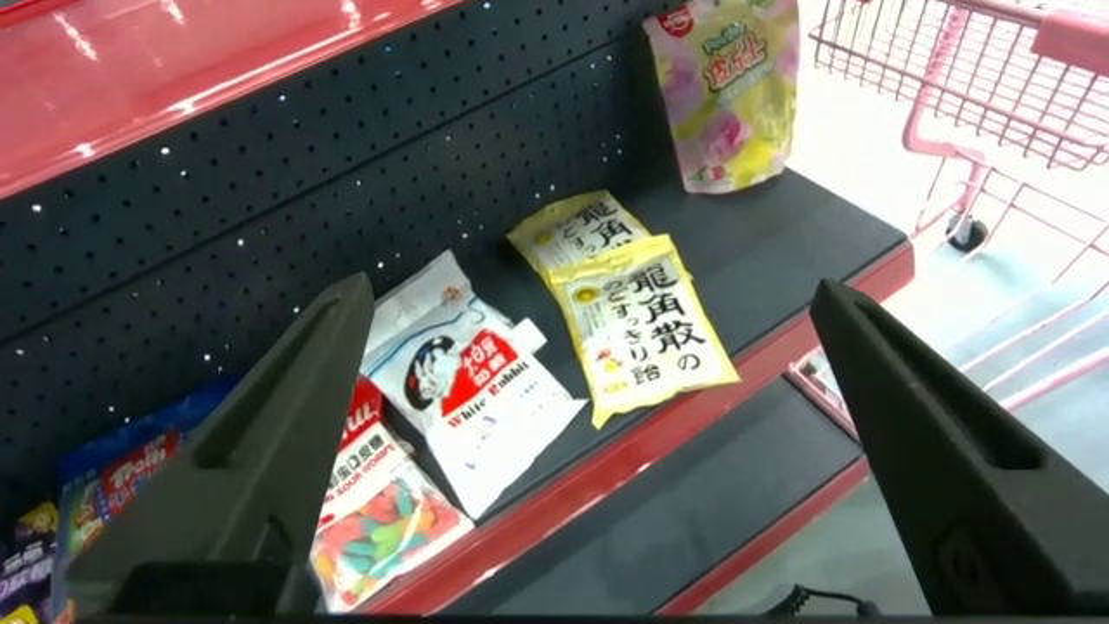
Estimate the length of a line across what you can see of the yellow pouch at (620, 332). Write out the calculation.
True size ≈ 12.4 cm
Edges: (575, 348), (700, 306)
Size in pixels = √((700 − 575)² + (348 − 306)²) = 132 px
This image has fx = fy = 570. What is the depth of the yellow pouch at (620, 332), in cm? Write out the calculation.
Depth = focal length × true size ÷ size in pixels = 570 × 12.4 ÷ 132 = 53.5 cm
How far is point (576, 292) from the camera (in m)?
0.58
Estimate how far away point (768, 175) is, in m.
0.66
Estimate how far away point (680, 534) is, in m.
0.82
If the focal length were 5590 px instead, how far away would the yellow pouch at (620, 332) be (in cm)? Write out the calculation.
Depth = focal length × true size ÷ size in pixels = 5590 × 12.4 ÷ 132 = 525.1 cm
